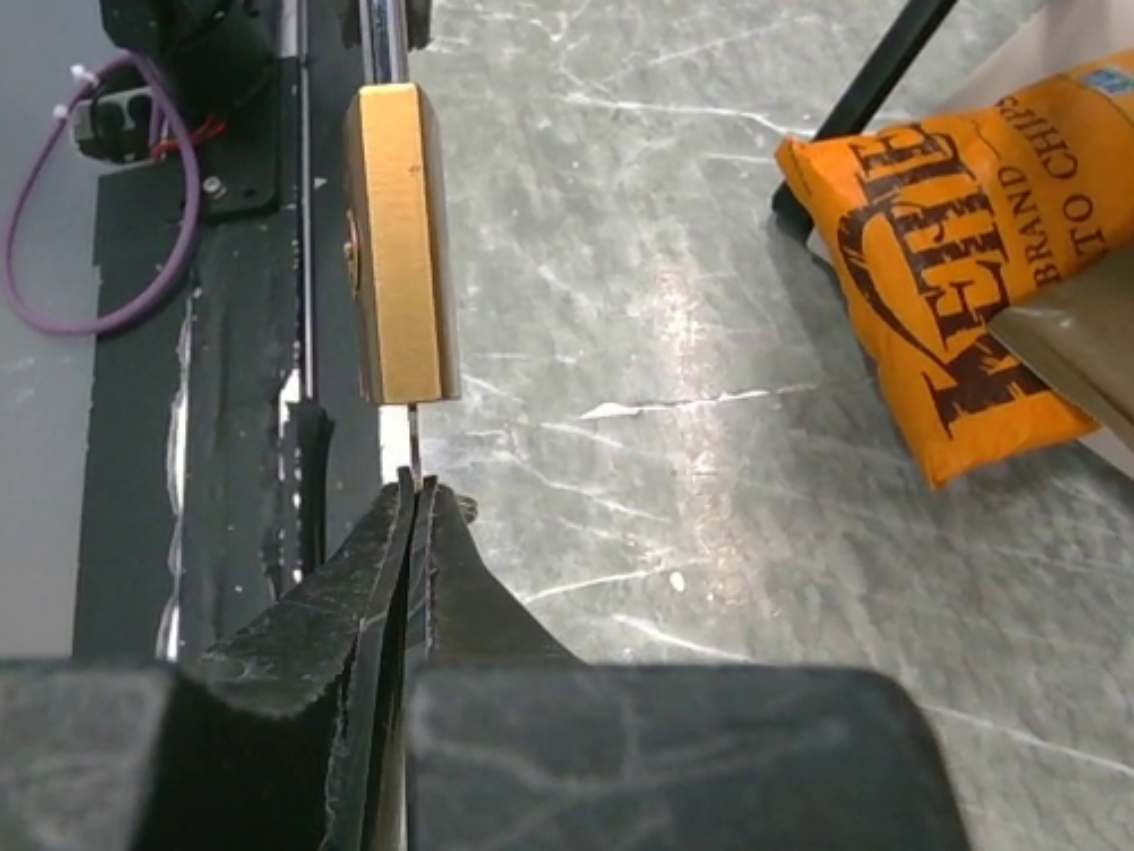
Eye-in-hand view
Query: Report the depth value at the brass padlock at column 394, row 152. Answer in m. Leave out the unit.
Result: 0.125
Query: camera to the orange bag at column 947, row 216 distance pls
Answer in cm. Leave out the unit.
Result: 37.0
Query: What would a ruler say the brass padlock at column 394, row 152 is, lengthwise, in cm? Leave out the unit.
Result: 4.5
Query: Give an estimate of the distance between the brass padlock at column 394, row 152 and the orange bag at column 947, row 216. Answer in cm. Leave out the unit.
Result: 33.0
